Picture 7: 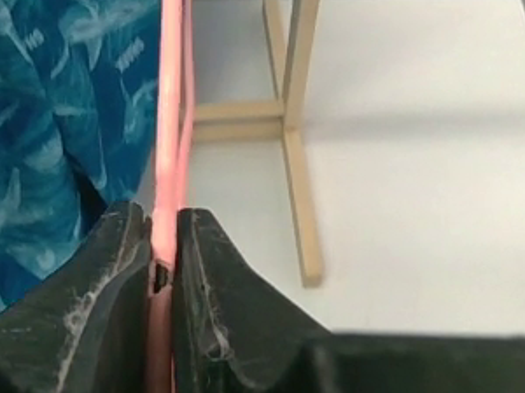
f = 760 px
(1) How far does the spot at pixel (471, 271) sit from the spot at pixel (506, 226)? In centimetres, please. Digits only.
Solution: 5
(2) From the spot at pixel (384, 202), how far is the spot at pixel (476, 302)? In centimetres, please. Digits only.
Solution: 10
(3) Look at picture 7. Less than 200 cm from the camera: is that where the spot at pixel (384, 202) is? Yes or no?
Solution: yes
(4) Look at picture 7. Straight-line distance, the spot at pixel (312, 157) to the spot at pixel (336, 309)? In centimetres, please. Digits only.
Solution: 13
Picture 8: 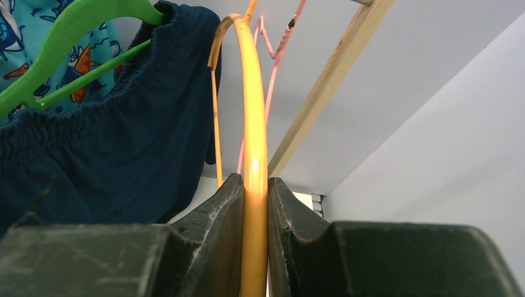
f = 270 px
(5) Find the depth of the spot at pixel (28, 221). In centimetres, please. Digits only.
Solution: 20
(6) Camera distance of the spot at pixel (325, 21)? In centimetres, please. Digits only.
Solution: 40
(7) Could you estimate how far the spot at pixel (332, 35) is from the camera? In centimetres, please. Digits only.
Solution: 42
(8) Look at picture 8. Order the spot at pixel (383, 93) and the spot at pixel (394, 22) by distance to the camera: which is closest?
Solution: spot at pixel (394, 22)
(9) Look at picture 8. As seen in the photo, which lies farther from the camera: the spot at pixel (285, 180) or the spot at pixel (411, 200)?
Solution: spot at pixel (285, 180)
